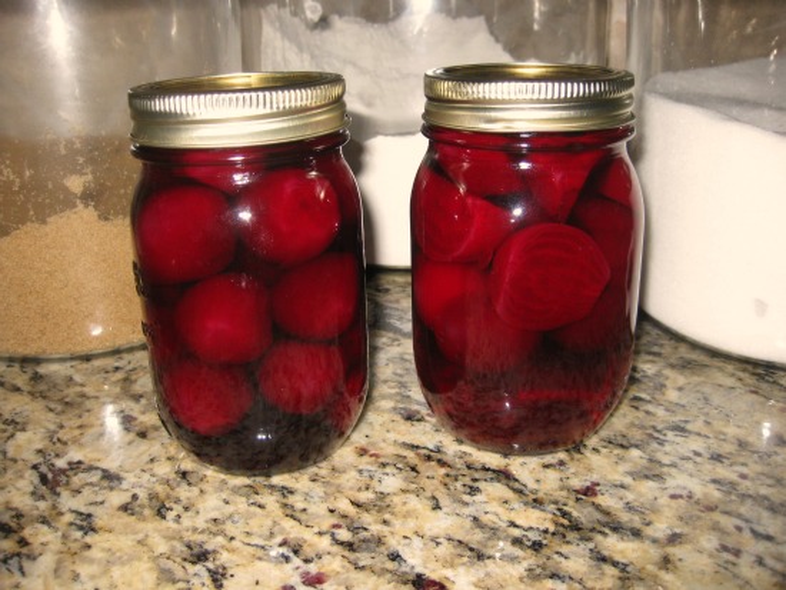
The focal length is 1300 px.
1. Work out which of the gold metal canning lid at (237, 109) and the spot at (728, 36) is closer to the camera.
The gold metal canning lid at (237, 109), by the look of it.
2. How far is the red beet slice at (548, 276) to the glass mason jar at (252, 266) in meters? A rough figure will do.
It's about 0.10 meters.
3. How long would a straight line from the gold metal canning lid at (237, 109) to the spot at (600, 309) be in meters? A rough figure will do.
Close to 0.14 meters.
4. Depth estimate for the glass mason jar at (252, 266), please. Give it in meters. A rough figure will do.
Somewhere near 0.44 meters.
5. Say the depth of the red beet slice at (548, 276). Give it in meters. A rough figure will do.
0.44 meters.
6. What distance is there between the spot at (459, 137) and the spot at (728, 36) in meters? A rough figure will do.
Approximately 0.15 meters.
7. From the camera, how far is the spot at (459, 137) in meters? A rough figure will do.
0.45 meters.
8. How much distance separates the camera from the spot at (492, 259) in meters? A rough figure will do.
The spot at (492, 259) sits about 0.44 meters away.
